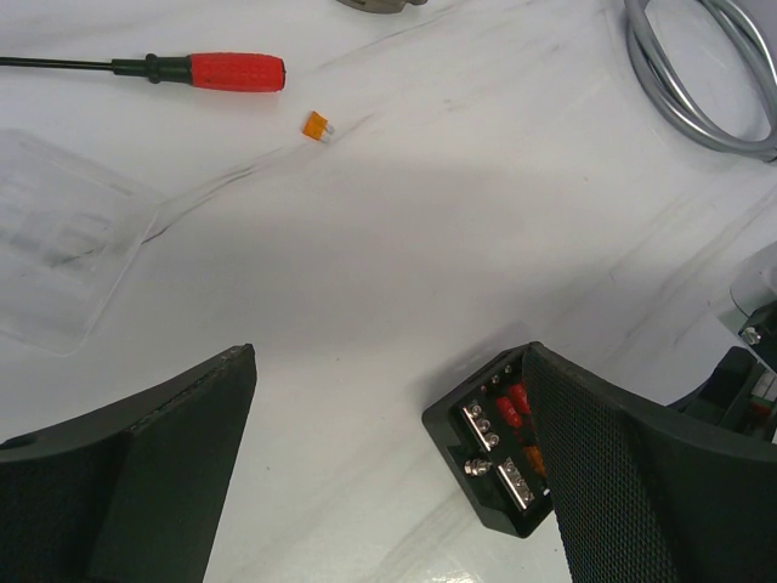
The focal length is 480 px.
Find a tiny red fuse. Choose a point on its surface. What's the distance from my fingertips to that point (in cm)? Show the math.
Where the fingertips would meet: at (368, 350), depth ~ 15.0 cm
Tiny red fuse: at (505, 407), depth ~ 28.2 cm
Ahead = object depth - fingertip depth = 28.2 - 15.0 = 13.2 cm
Right of the fingertips ~ 7.6 cm
Down from the fingertips ~ 5.0 cm
Straight-line distance = sqrt(ahead**2 + right**2 + down**2) = sqrt(13.2**2 + 7.6**2 + 5.0**2) = 16.0 cm
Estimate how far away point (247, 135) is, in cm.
29.9
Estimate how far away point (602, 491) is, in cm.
9.5
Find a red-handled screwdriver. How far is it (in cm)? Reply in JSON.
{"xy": [225, 72], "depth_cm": 28.5}
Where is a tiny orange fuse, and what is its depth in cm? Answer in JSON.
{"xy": [319, 130], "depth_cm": 31.9}
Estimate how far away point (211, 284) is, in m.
0.27
